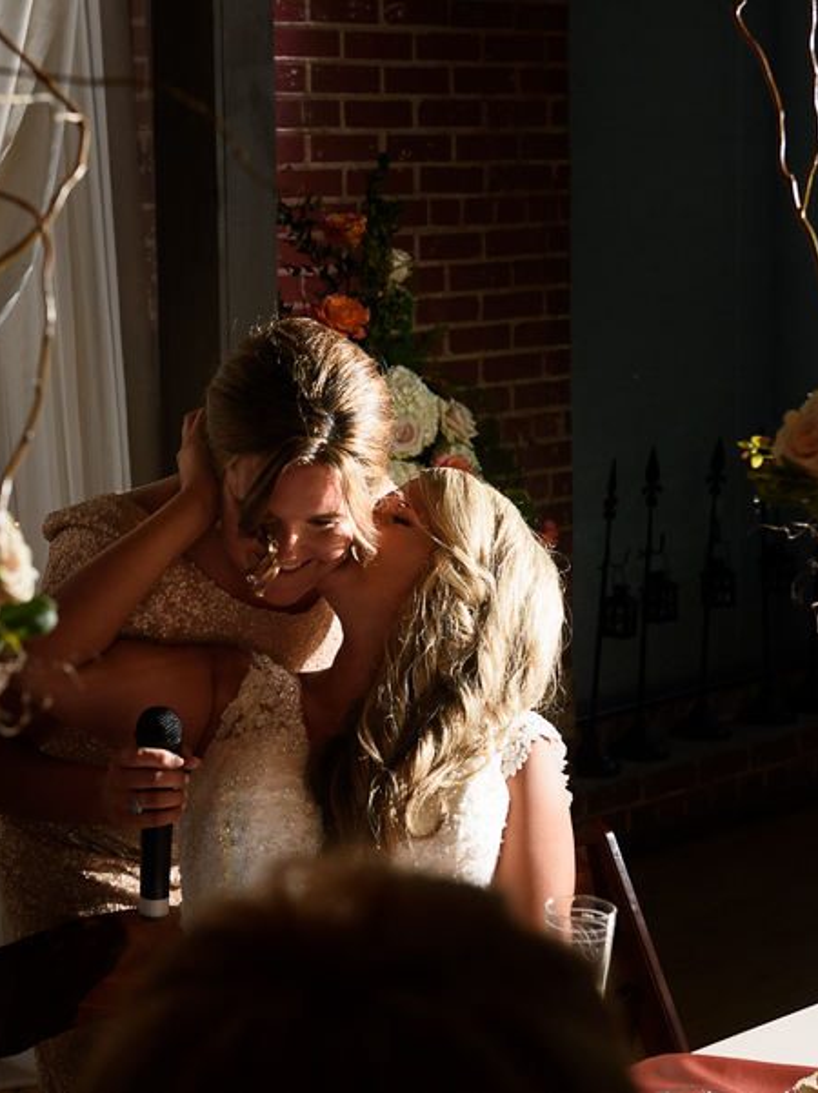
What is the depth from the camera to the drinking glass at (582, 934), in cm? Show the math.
Edge pixels: (601, 898), (601, 996)
Actual size across the line of sight ~ 8.1 cm
Apparent size = 996 - 898 = 98 px
Focal length ~ 1560 px
Distance from the camera = focal length * actual size / apparent size = 1560 * 8.1 / 98 = 128.9 cm
